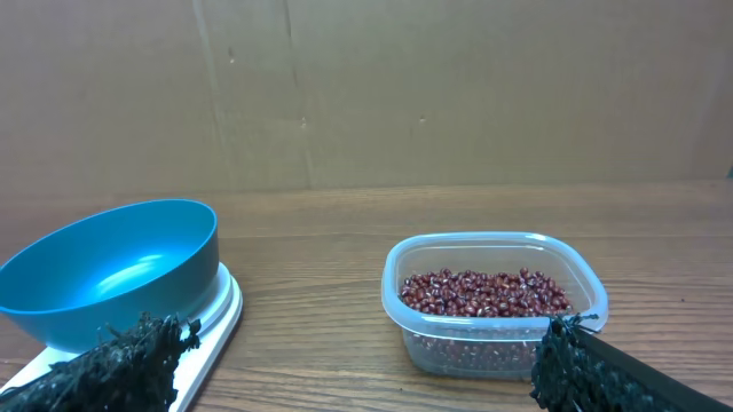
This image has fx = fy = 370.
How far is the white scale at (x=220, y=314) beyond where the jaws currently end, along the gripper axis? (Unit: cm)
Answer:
Approx. 18.9cm
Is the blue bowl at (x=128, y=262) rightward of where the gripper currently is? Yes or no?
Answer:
No
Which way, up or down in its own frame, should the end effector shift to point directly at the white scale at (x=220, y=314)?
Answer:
Down
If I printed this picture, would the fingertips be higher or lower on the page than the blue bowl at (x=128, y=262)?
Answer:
Lower
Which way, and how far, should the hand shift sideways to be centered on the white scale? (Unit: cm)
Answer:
13.0cm left
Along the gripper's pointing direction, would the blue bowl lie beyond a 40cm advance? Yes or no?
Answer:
No
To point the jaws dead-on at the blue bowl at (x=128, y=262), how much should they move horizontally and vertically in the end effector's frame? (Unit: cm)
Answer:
24.6cm left, 14.4cm down
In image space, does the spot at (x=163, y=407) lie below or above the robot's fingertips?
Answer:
Below
